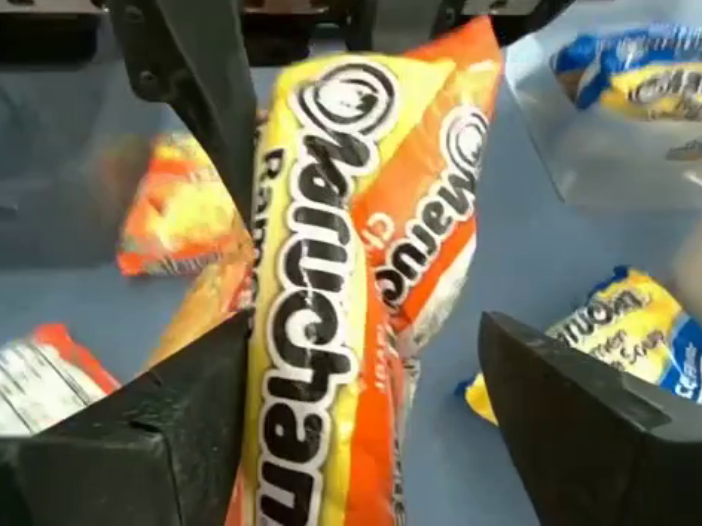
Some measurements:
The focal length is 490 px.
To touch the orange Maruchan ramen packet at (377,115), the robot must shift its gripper 3mm to the left, 48mm up and 2mm forward.
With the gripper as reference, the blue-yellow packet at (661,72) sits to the right.
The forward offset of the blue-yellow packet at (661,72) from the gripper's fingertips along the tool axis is 164mm.
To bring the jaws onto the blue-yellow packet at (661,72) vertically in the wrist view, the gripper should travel 57mm up.
